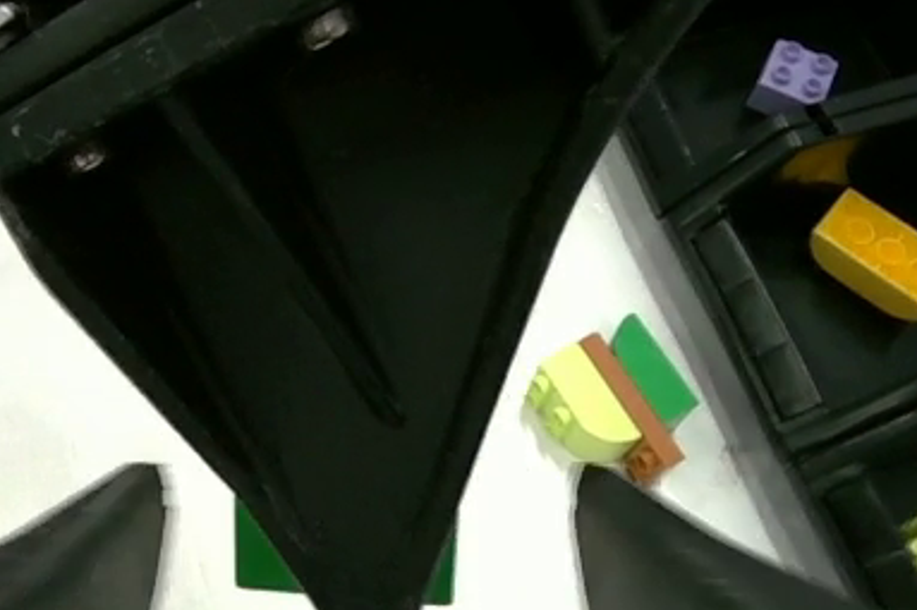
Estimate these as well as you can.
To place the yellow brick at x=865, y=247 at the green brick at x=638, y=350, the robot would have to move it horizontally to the left in the image.
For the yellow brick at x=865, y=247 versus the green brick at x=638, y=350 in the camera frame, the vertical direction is up.
